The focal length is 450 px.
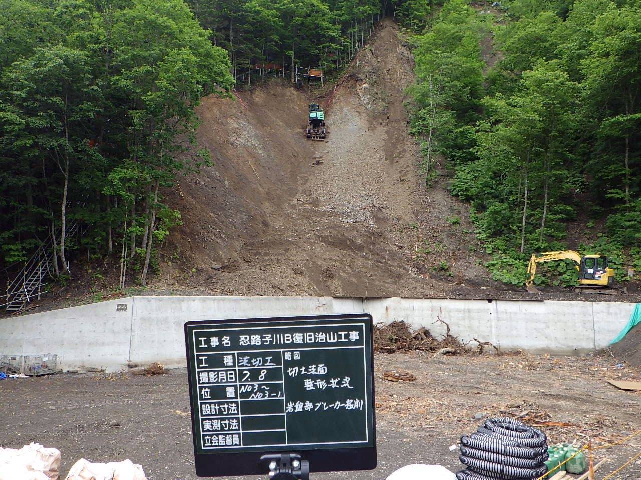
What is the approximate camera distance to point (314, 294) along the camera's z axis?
17.6 m

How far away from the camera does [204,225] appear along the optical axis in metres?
21.1

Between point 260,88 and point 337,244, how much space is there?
20.9 metres

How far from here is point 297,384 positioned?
2777mm

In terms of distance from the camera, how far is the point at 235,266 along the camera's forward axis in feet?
63.1

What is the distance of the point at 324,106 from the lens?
37969 millimetres

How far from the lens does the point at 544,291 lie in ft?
58.6

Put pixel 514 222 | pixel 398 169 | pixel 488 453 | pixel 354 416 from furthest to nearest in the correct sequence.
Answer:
pixel 398 169
pixel 514 222
pixel 488 453
pixel 354 416

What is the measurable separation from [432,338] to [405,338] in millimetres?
1010

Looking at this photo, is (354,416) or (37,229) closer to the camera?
(354,416)

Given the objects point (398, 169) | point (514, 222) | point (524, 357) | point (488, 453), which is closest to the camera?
point (488, 453)

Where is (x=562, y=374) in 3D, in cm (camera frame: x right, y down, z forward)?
(659, 367, 1231)

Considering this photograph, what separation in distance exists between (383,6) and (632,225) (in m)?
35.5

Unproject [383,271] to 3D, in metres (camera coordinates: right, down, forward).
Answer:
(2.79, 1.38, 19.88)

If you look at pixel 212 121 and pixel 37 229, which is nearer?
pixel 37 229

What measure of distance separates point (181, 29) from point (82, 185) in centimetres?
660

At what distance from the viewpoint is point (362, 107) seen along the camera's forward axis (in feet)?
121

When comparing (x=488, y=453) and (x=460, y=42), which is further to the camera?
(x=460, y=42)

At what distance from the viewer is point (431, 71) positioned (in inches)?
1115

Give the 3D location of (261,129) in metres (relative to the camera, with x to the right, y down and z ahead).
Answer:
(-4.26, -8.03, 32.66)

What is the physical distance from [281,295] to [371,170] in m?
15.5

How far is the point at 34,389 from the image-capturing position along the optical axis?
11.3 metres

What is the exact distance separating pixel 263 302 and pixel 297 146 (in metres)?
20.1
